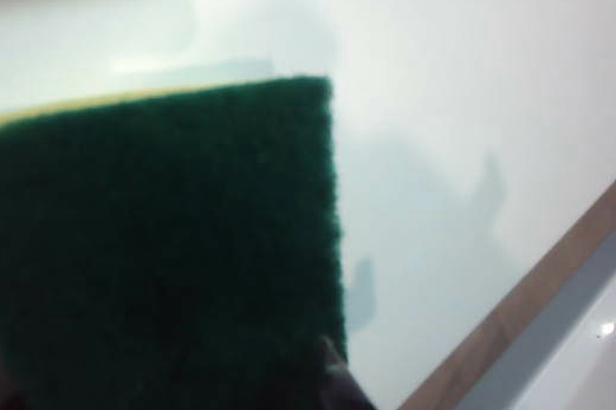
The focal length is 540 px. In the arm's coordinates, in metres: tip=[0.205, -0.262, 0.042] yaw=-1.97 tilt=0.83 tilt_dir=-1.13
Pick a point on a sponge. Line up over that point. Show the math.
Sponge: pixel (147, 241)
Where the gripper would land: (143, 332)
Offset right in the image ≈ 0.000 m
Offset up in the image ≈ 0.018 m
Image right, in the arm's axes = (cos(yaw), sin(yaw)) = (cos(-1.97), sin(-1.97)) = (-0.389, -0.921)
Image up, in the arm's axes = (-sin(yaw), cos(yaw)) = (0.921, -0.389)
Move = offset right × image right + offset up × image up = 0.000 × (-0.389, -0.921) + 0.018 × (0.921, -0.389) = (0.017, -0.007) m
Target = tip + move = (0.205, -0.262) + (0.017, -0.007) = (0.222, -0.269) m
Length of the move = √(0.017² + (-0.007)²) = 0.018 m
Already lined up (within 0.02 m)? 0.018 < 0.02, so yes
